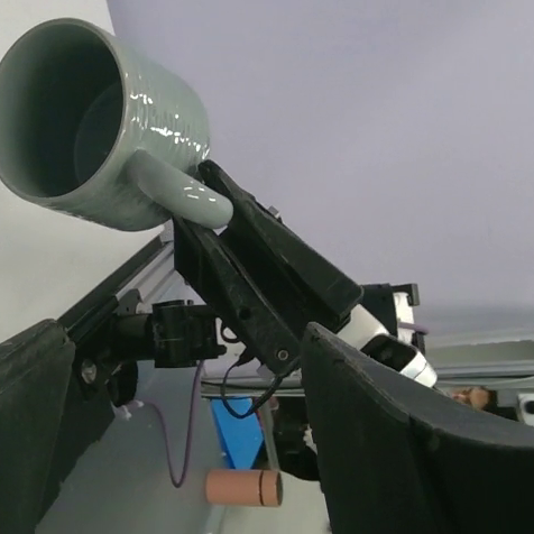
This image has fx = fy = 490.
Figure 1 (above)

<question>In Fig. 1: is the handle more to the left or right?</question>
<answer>left</answer>
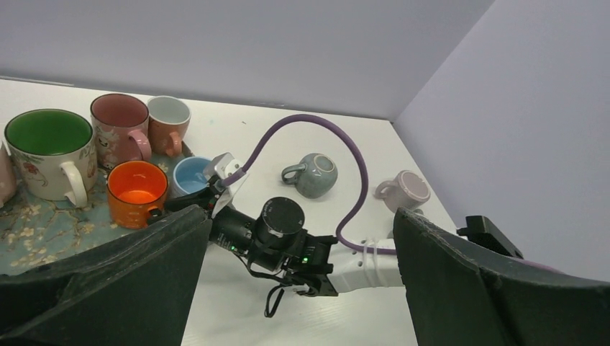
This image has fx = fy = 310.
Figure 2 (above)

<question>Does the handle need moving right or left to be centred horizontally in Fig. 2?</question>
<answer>right</answer>
